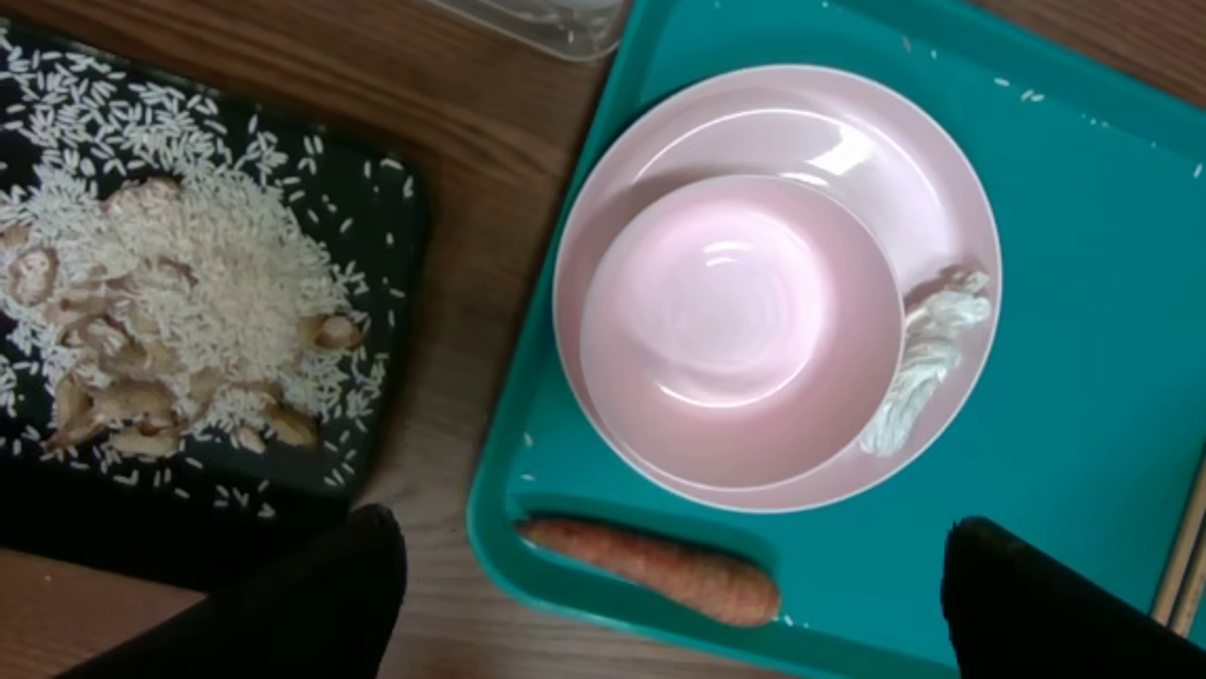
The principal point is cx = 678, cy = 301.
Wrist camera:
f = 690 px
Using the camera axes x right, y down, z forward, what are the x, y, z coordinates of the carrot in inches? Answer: 0.5, 4.9, 11.9
